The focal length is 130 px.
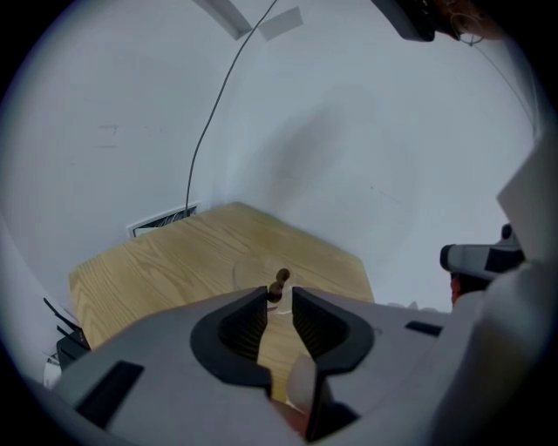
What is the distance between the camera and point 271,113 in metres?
0.426

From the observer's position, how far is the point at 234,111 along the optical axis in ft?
1.475

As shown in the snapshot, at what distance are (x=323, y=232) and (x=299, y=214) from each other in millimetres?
121

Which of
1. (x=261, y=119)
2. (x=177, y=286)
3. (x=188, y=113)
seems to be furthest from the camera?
(x=261, y=119)

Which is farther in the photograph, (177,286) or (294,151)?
(294,151)

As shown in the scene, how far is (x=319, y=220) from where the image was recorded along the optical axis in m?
0.513

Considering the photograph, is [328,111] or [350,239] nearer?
[328,111]

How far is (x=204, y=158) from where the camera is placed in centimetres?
48.5

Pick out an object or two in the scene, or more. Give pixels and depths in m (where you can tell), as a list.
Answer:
- dark brown spoon [278, 284]
- faint cup [250, 273]: 0.275 m
- cable [201, 137]

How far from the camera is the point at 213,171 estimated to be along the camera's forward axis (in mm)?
538

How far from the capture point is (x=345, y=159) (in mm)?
407

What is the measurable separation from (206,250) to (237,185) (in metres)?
0.374

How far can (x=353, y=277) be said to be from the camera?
0.366m

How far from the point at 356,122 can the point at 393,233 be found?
438 mm

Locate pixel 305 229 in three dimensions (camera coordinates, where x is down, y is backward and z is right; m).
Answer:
(0.032, -0.545, 0.113)

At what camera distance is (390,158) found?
1.141 ft

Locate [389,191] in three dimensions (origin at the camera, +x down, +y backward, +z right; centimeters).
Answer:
(-11.0, -38.4, 39.6)

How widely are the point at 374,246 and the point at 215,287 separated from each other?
56.4cm
